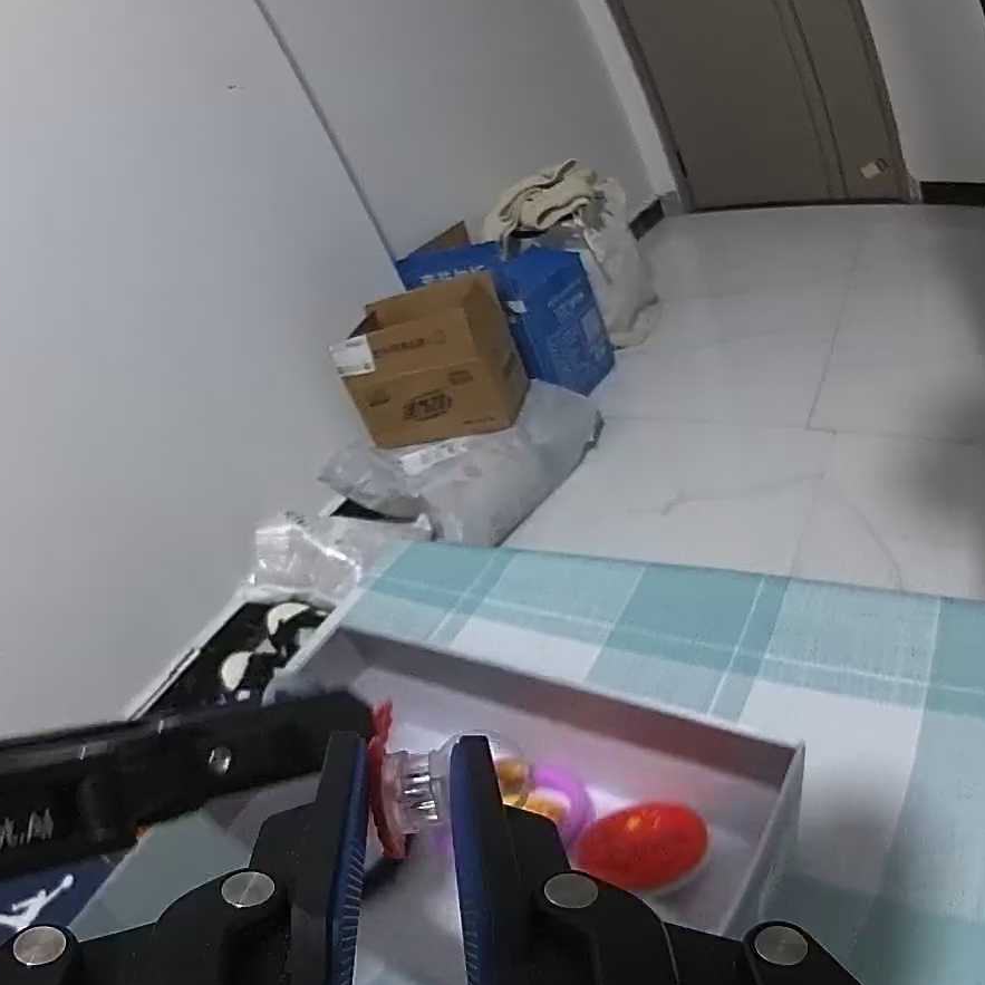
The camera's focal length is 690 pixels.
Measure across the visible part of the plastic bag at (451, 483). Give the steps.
True size ≈ 40.4 cm
Edges: (374, 510), (594, 436)
Size in pixels = √((594 - 374)² + (510 - 436)²) = 232 px
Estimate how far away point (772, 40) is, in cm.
141.9
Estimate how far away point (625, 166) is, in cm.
191.5
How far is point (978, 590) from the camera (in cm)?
62.4
